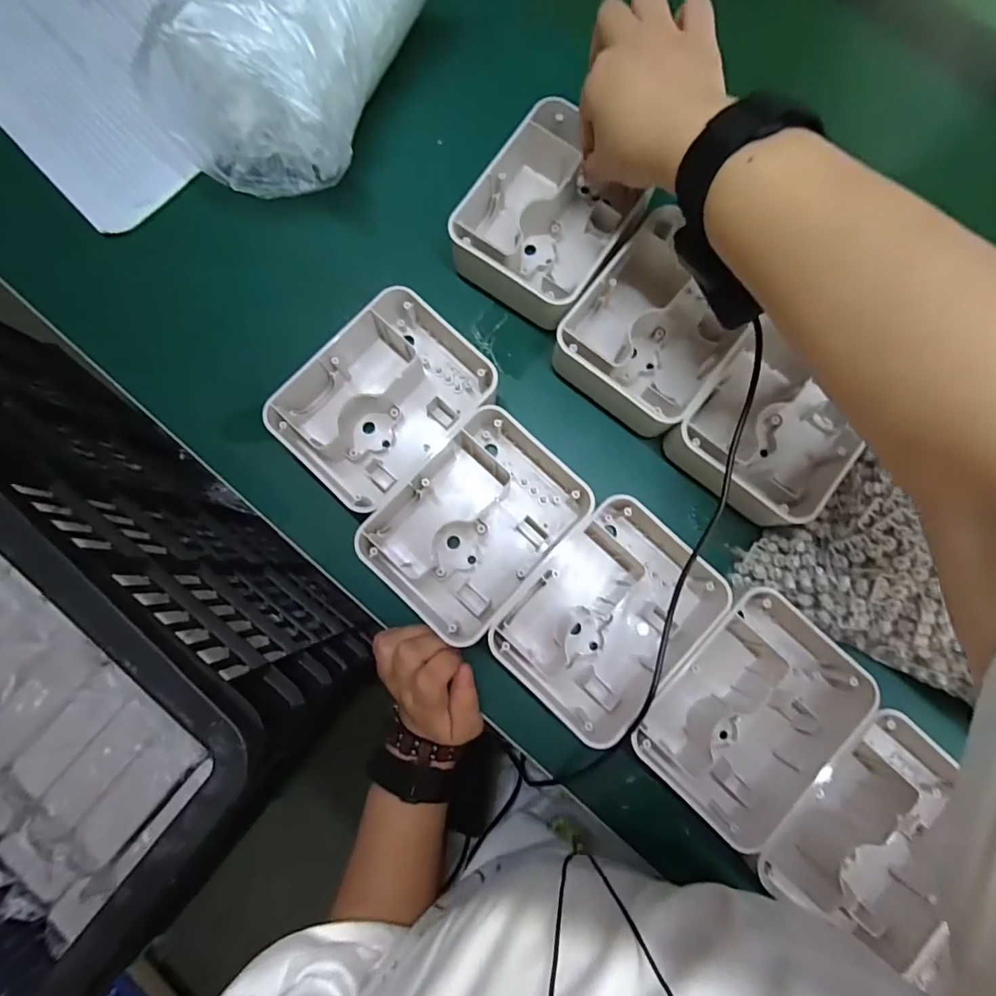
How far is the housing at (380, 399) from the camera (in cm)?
33.1
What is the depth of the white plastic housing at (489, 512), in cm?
31.9
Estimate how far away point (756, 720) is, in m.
0.289
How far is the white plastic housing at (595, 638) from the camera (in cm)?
31.4
